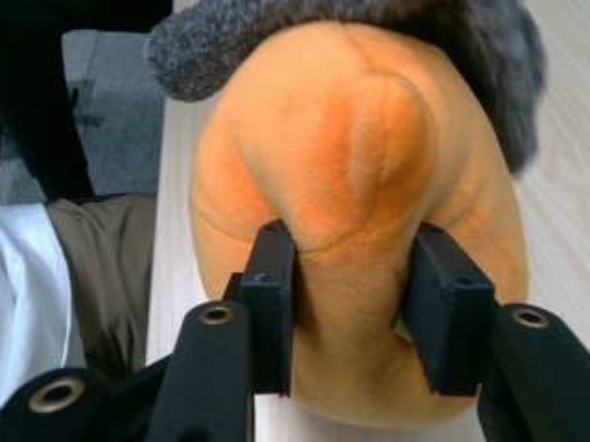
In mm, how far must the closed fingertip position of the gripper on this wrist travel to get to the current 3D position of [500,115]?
72

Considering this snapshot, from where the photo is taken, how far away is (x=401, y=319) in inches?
3.61

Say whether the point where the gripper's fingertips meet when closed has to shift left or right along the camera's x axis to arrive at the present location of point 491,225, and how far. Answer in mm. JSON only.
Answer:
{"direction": "right", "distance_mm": 35}

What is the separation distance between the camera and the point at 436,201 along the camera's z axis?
9.1cm

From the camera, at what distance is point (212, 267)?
0.107 metres

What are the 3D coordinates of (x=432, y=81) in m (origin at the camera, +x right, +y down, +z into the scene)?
(0.031, -0.031, 0.088)

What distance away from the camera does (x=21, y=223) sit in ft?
1.014

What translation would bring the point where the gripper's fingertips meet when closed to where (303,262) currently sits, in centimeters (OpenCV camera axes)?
(-1.1, 0.3, -2.5)

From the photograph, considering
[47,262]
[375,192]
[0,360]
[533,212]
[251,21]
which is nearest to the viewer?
[375,192]

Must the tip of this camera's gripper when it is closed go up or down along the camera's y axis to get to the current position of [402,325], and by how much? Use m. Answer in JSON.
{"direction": "down", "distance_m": 0.018}

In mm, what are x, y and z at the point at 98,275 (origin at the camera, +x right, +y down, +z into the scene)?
(-146, 40, 302)

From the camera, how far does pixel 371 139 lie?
0.256 feet

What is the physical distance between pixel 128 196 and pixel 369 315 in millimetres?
327

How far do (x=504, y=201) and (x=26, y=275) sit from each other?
29.2 centimetres

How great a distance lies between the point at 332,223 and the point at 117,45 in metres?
1.684

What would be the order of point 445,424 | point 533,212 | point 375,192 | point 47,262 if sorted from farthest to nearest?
point 47,262 → point 533,212 → point 445,424 → point 375,192

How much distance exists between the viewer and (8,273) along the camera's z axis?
0.889 feet

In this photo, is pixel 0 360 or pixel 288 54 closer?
pixel 288 54

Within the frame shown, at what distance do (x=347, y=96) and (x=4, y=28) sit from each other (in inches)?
14.18

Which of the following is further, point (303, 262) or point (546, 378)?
point (303, 262)

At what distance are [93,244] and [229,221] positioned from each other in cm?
25.4

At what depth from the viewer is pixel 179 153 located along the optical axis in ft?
0.853

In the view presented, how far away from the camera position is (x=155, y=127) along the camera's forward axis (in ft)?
4.058

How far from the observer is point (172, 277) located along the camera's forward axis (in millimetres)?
210

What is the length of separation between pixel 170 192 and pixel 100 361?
0.494ft

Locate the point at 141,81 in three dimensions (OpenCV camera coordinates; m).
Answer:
(-0.516, -0.469, 1.363)

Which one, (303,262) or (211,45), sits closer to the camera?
(303,262)
